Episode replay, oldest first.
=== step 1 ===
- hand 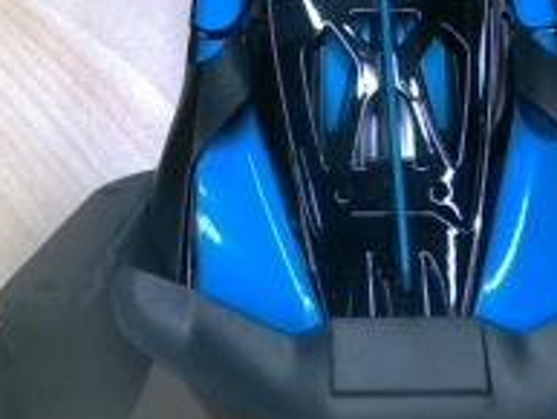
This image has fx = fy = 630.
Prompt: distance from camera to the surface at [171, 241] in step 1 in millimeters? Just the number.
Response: 73

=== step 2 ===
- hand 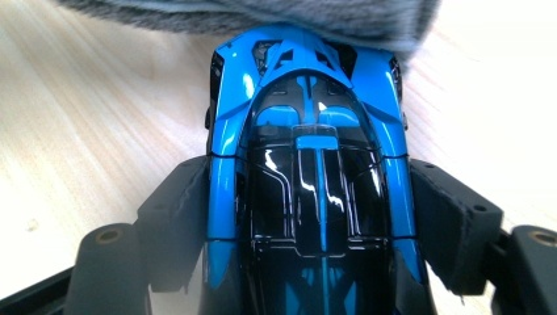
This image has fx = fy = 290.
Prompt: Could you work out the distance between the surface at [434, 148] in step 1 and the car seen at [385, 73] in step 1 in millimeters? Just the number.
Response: 13

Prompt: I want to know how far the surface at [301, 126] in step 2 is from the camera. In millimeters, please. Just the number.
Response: 82

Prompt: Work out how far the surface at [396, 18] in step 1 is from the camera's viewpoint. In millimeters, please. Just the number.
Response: 82

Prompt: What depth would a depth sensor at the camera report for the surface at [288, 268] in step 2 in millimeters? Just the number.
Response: 74

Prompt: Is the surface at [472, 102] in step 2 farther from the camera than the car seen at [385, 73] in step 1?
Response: Yep

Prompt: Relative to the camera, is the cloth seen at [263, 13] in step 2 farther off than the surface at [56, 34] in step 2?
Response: Nope

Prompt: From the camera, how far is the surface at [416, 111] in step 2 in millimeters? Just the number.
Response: 168

